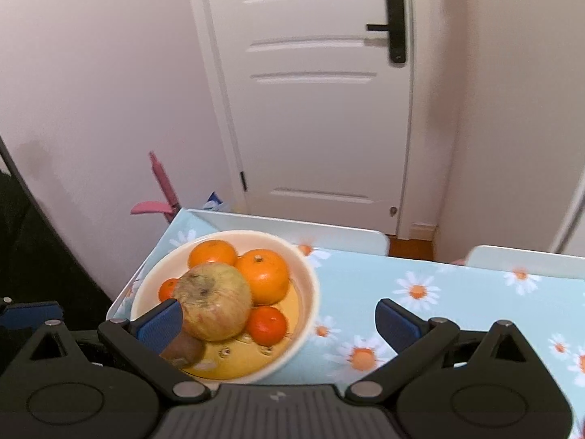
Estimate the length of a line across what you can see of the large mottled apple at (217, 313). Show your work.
Physical size ≈ 7.1 cm
Endpoints: (202, 263), (226, 340)
Size in pixels = √((226 − 202)² + (340 − 263)²) = 81 px
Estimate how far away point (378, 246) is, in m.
0.344
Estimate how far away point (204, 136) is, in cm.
121.1
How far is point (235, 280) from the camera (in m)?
0.254
